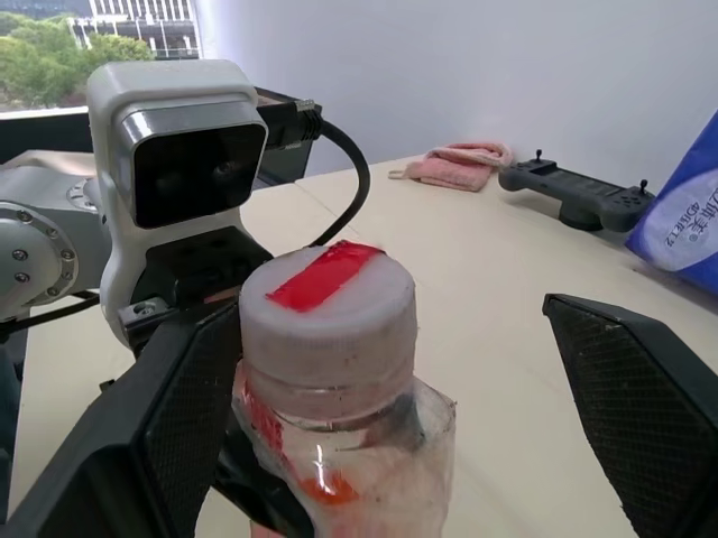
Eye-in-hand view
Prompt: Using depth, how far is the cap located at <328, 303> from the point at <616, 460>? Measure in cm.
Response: 5.9 cm

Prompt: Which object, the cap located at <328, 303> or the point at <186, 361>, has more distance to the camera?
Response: The cap located at <328, 303>

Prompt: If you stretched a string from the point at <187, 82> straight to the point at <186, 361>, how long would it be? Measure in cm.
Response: 9.6 cm

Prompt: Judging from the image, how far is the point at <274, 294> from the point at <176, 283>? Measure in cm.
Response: 7.0 cm

